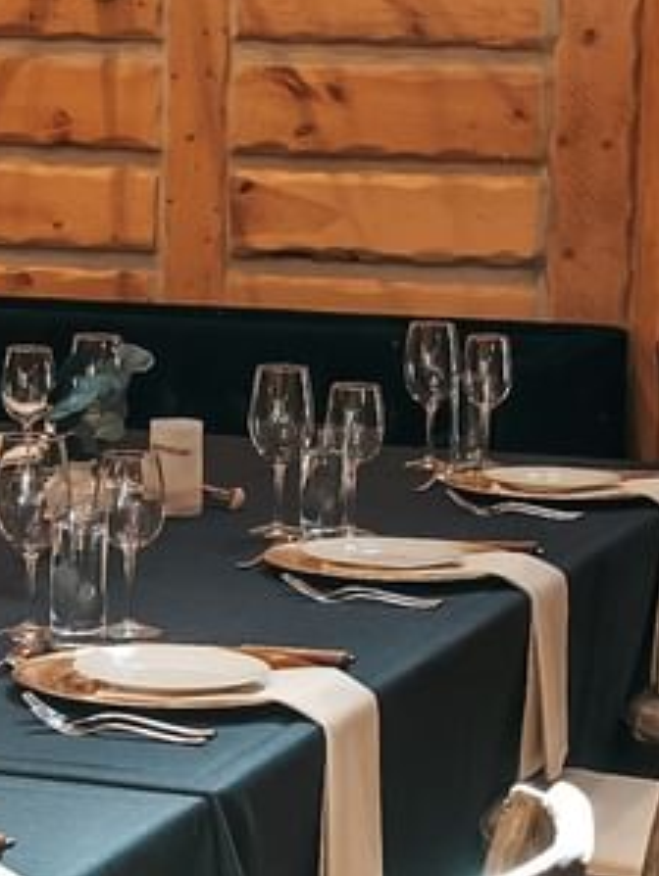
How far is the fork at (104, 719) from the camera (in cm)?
318.6
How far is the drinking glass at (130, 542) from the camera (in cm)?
362.1
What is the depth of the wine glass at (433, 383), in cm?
506.2
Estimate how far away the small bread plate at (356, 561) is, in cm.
418.0
